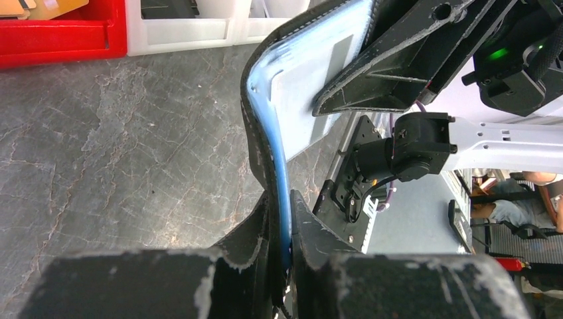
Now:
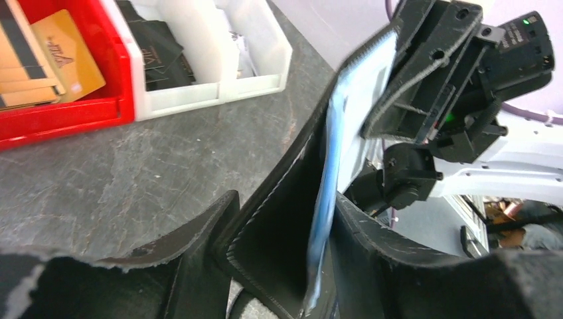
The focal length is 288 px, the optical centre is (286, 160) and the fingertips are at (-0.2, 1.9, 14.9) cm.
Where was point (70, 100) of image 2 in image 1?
[43, 17]
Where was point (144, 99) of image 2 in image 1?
[139, 29]
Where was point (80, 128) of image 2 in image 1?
[56, 56]
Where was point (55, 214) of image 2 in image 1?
[28, 161]
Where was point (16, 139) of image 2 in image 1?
out of view
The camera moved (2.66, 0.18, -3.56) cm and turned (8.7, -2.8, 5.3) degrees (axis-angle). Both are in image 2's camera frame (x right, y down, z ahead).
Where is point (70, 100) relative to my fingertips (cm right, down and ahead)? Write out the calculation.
In image 1: (43, 17)
Lens distortion: small
Corrected for the turn = (43, 17) rotated by (-8.7, 2.8, -5.3) degrees = (69, 92)
Shift in y = 92 - 100 = -8 px, too small to triangulate
Depth ≈ 27.0 cm
Right of the camera ≈ -20.5 cm
Down from the camera ≈ -5.7 cm
From the fingertips = (right, down, depth) - fingertips = (-20.5, -5.7, 27.0) - (-0.2, 1.9, 14.9) = (-20.3, -7.6, 12.1) cm
Between the fingers? no
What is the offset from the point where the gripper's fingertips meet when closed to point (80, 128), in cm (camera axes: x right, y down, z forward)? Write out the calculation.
In image 1: (56, 56)
Lens distortion: small
Corrected for the turn = (56, 56) rotated by (-8.7, 2.8, -5.3) degrees = (80, 125)
Shift in y = 125 - 128 = -3 px, too small to triangulate
Depth ≈ 25.3 cm
Right of the camera ≈ -18.4 cm
Down from the camera ≈ -2.8 cm
From the fingertips = (right, down, depth) - fingertips = (-18.4, -2.8, 25.3) - (-0.2, 1.9, 14.9) = (-18.2, -4.7, 10.4) cm
Between the fingers? no
